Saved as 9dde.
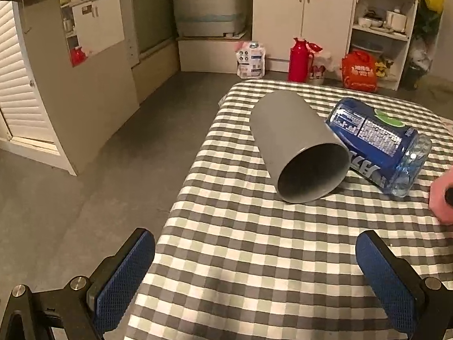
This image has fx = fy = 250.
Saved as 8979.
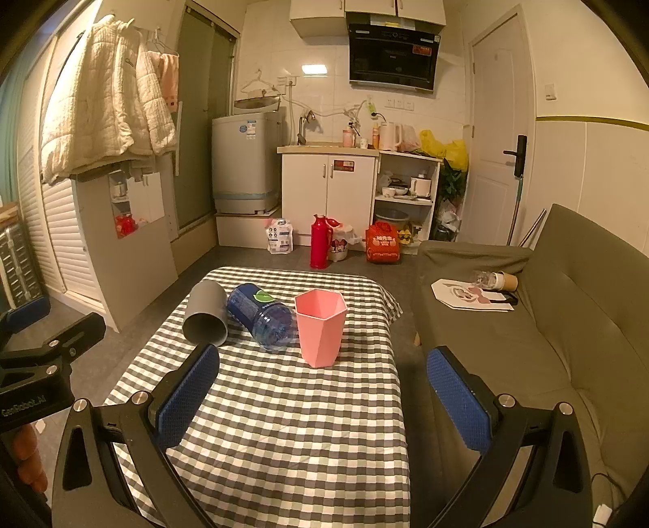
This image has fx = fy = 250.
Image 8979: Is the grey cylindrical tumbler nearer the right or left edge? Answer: Left.
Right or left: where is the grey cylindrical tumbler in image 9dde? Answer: Right.
